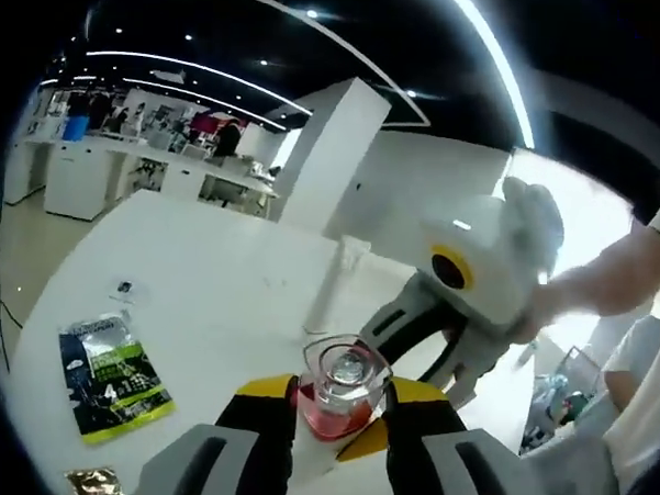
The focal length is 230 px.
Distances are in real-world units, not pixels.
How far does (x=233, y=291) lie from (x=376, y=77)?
3.167 metres

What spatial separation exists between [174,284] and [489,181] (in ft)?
9.756

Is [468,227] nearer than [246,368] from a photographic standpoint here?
Yes

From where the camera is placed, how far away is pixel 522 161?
192.3 cm

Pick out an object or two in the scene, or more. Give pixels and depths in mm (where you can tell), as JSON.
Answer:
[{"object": "clear-capped pink bottle", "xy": [342, 394]}, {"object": "green sachet", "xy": [111, 372]}, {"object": "white bench", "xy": [215, 282], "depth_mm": 401}, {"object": "white pillar", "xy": [331, 150], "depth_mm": 2647}]

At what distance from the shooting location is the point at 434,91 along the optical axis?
2191 millimetres

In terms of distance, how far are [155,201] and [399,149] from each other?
336.9 cm

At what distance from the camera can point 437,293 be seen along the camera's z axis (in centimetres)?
14.5

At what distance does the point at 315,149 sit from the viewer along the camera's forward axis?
2554 millimetres

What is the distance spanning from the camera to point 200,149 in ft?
9.866

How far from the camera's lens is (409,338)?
148 mm

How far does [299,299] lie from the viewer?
48.9cm

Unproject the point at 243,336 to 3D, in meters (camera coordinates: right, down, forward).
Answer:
(-0.128, 0.126, 0.304)

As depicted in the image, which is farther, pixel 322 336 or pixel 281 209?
pixel 281 209

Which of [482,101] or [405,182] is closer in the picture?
[482,101]

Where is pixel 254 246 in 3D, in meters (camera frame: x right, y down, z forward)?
(-0.225, -0.006, 0.665)

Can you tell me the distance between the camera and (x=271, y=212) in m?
2.916

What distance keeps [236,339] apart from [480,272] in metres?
0.308
